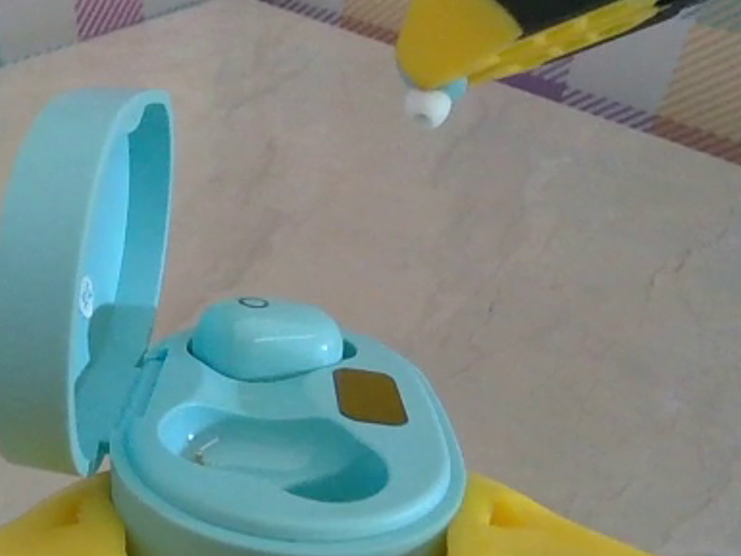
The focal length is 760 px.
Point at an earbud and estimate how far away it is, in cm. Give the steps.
Location: (249, 337)
Edge pixels: (191, 338), (341, 338)
Apparent span = 341 − 191 = 150 px
Real span ≈ 2.0 cm
Depth = focal length × real span ÷ apparent span = 760 × 2.0 ÷ 150 = 10.1 cm
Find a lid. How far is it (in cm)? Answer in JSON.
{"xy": [77, 237], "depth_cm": 6.3}
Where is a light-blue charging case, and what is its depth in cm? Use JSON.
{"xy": [287, 501], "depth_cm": 7.0}
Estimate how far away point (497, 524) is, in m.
0.078
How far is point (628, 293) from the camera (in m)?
0.448
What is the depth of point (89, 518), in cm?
7.6
